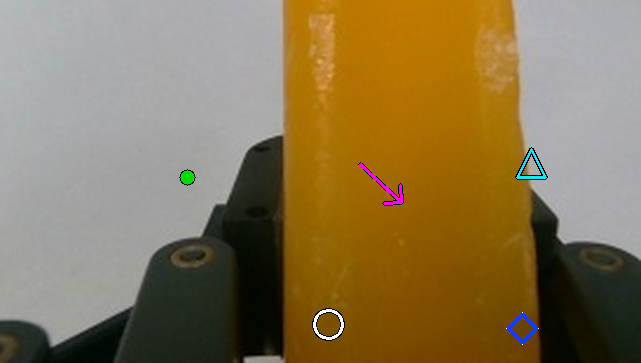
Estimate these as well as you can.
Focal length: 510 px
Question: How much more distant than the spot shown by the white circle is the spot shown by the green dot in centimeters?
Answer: ~12.6 centimeters.

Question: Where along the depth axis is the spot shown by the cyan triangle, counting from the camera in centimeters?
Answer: ~19.9 centimeters.

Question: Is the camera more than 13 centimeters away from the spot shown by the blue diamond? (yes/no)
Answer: No.

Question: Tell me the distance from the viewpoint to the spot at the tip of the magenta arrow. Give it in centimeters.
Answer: ~7.1 centimeters.

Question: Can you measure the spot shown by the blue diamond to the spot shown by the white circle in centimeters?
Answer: ~2.7 centimeters.

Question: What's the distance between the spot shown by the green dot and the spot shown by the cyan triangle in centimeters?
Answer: ~13.5 centimeters.

